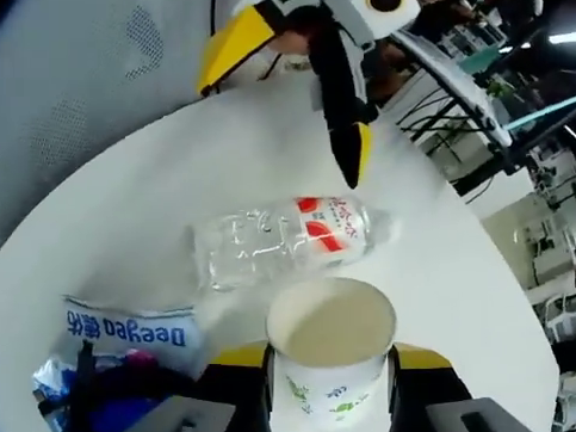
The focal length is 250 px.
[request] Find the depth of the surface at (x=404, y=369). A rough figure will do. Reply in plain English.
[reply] About 8 cm.
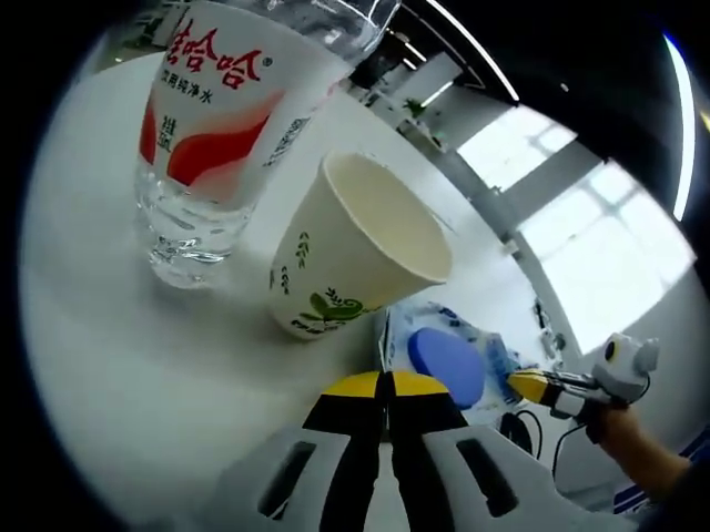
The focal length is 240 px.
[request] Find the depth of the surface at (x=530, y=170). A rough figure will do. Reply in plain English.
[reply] About 252 cm.
